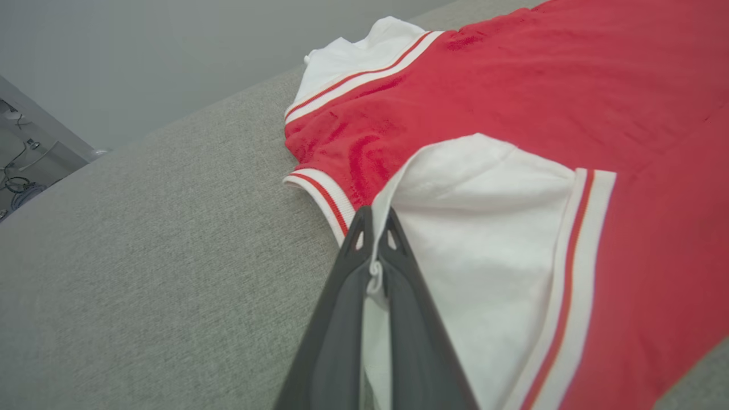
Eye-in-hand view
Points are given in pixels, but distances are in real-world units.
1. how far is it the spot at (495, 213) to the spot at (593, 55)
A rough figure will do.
~17 cm
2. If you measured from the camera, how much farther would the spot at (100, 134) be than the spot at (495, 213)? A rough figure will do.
~33 cm
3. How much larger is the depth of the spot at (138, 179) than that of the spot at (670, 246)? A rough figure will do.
~10 cm
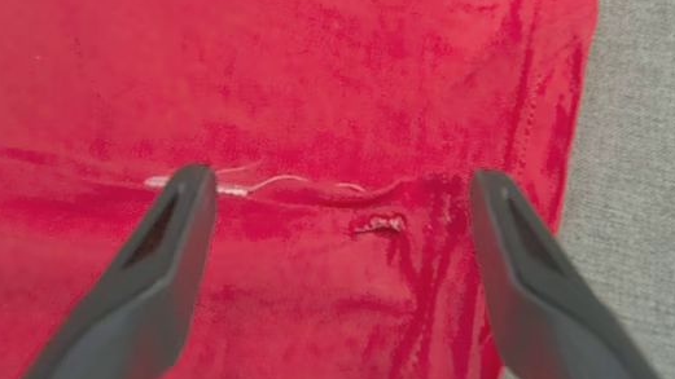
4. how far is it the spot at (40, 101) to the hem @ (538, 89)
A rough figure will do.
~15 cm
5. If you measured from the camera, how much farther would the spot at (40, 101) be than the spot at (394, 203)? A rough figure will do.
~3 cm
